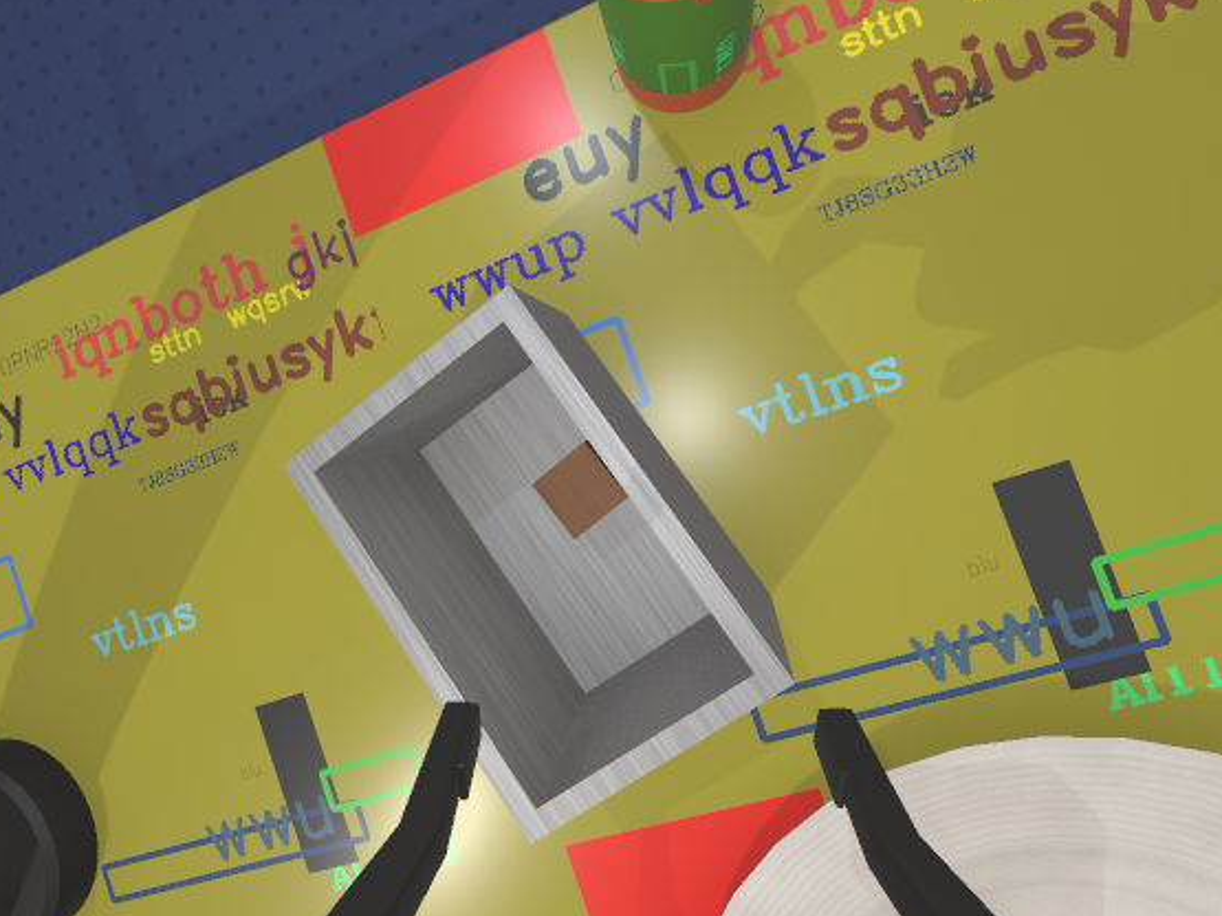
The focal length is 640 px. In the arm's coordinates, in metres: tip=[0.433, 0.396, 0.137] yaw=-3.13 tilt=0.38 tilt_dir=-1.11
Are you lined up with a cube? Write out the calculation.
Cube: at (580, 489)
Spot straight below the gripper: (673, 591)
Gap right in the image ~ -0.030 m
Gap up in the image ~ 0.039 m
Image right, in the arm's axes = (cos(yaw), sin(yaw)) = (cos(-3.13), sin(-3.13)) = (-1.000, -0.012)
Image up, in the arm's axes = (-sin(yaw), cos(yaw)) = (0.012, -1.000)
Move = gap right * image right + gap up * image up = -0.030 * (-1.000, -0.012) + 0.039 * (0.012, -1.000) = (0.030, -0.039) m
Goal = tip + move = (0.433, 0.396) + (0.030, -0.039) = (0.463, 0.357) m
Distance to move = sqrt(0.030**2 + (-0.039)**2) = 0.049 m
Lined up (within 0.02 m)? 0.049 >= 0.02, so no
